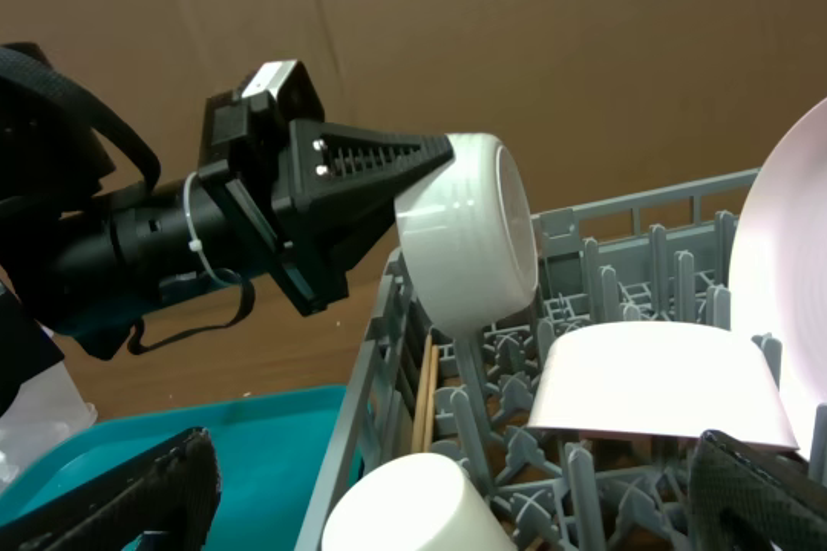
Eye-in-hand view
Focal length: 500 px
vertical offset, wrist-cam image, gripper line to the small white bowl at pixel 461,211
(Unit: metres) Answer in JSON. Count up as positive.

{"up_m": 0.002}

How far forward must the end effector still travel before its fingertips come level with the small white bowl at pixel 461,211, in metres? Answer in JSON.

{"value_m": 0.147}

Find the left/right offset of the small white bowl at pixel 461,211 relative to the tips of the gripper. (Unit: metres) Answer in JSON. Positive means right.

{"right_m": 0.004}

